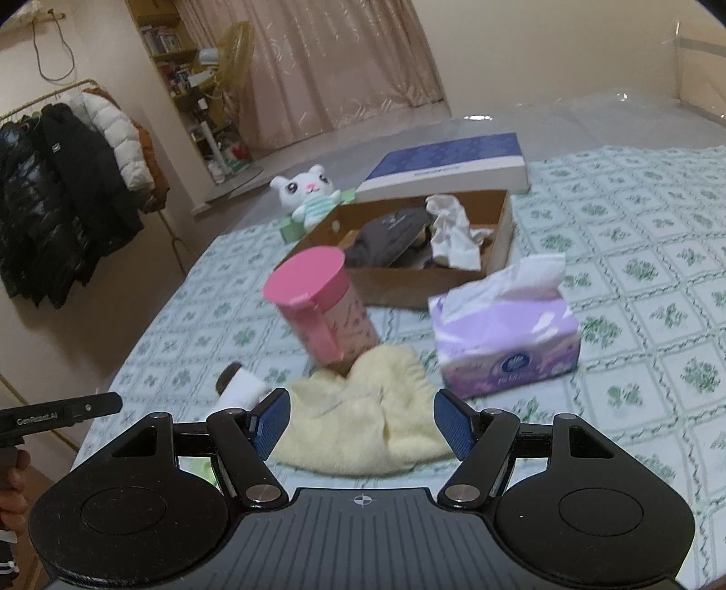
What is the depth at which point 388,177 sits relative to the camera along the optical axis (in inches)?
27.14

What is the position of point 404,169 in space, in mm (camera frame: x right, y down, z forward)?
(95, -320, 702)

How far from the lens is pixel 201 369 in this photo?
511 mm

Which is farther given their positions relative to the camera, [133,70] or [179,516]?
[133,70]

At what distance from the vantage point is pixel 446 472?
0.268 metres

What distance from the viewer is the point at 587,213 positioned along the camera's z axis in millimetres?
452

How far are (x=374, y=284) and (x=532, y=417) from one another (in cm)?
25.8

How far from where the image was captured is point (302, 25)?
1.542 meters

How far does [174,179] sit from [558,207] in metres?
1.874

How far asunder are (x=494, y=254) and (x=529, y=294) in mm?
117

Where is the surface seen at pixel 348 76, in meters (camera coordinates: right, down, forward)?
(-0.085, -1.508, 1.771)

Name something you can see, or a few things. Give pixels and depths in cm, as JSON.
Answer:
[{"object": "pink canister", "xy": [326, 303], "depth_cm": 32.7}]

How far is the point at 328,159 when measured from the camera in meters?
1.268

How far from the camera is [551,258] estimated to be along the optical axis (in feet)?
0.893

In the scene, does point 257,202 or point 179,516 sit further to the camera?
point 257,202

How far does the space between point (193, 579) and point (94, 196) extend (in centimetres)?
127.5

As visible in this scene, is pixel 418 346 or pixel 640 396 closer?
pixel 640 396

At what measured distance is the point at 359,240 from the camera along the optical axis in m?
0.545
